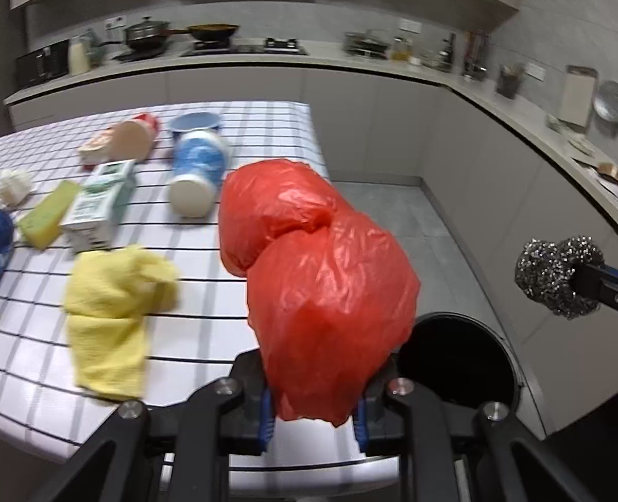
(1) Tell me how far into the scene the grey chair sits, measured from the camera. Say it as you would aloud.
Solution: No grey chair in view.
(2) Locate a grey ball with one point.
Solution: (559, 275)
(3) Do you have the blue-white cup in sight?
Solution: Yes.
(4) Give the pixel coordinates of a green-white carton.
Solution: (98, 205)
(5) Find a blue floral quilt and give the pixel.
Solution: Not in the image.
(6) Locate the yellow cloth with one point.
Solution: (116, 308)
